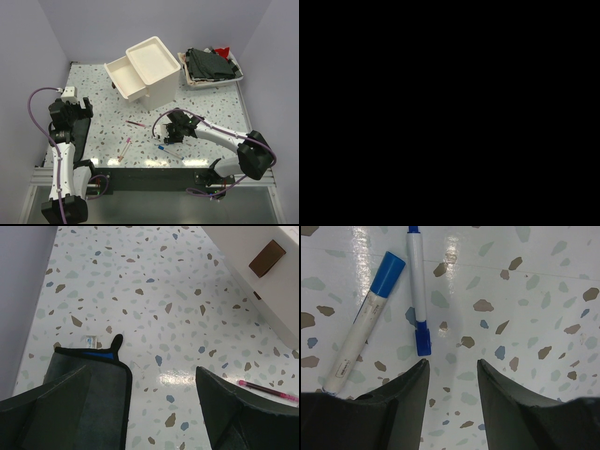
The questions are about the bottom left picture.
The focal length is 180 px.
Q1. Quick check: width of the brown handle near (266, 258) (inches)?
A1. 0.8 inches wide.

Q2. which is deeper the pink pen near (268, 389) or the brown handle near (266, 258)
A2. It would be the pink pen.

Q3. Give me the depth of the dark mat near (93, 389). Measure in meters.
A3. Its depth is about 0.319 meters.

